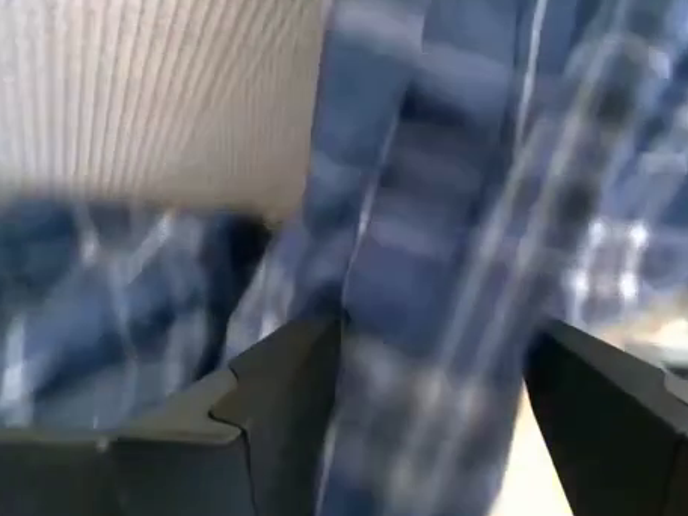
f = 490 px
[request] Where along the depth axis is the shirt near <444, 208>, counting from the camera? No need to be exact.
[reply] 0.10 m
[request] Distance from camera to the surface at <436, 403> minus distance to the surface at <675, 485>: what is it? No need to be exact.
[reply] 0.04 m
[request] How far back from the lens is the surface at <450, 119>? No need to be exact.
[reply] 0.10 m
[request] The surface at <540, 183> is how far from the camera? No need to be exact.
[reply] 0.10 m
